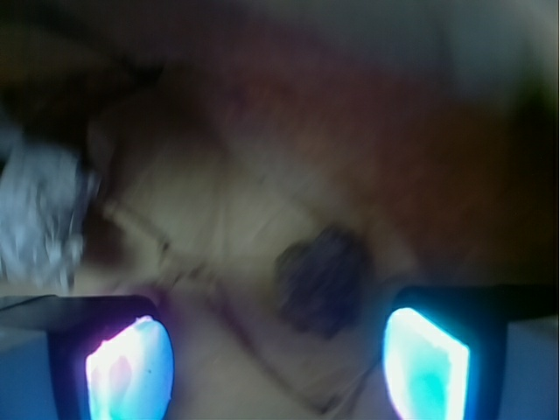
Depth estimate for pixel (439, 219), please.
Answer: 4.6 inches
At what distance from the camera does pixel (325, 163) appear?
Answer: 4.9 inches
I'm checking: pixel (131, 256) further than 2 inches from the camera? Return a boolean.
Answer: true
